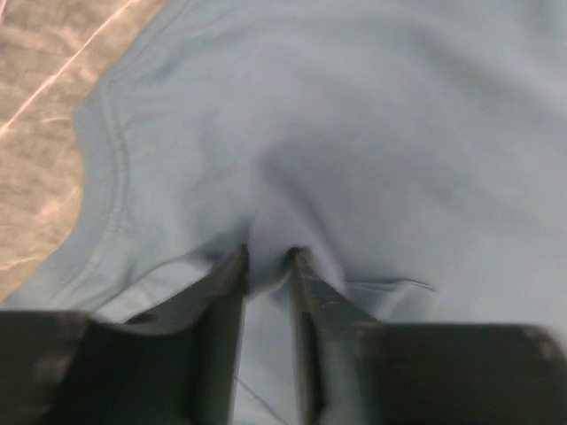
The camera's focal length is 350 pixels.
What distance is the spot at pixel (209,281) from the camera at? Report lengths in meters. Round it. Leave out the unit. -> 0.10
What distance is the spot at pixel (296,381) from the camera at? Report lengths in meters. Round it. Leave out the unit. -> 0.23
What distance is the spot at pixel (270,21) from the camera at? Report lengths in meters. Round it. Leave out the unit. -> 0.19
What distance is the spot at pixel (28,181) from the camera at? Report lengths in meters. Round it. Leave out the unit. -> 0.21
